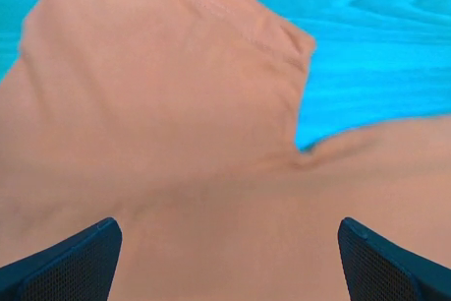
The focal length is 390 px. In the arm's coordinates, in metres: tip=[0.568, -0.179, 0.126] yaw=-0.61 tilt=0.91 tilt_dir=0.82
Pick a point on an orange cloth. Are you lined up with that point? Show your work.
Orange cloth: at (143, 111)
Where the gripper would land if it went straight down: (207, 210)
Gap right in the picture ≈ -0.039 m
Gap up in the picture ≈ 0.062 m
Picture right, in the arm's axes = (cos(yaw), sin(yaw)) = (cos(-0.61), sin(-0.61)) = (0.820, -0.573)
Picture up, in the arm's axes = (-sin(yaw), cos(yaw)) = (0.573, 0.820)
Move = gap right × picture right + gap up × picture up = -0.039 × (0.820, -0.573) + 0.062 × (0.573, 0.820) = (0.004, 0.073) m
Goal = tip + move = (0.568, -0.179) + (0.004, 0.073) = (0.572, -0.106) m
Distance to move = √(0.004² + 0.073²) = 0.073 m
Lined up (within 0.02 m)? 0.073 ≥ 0.02, so no
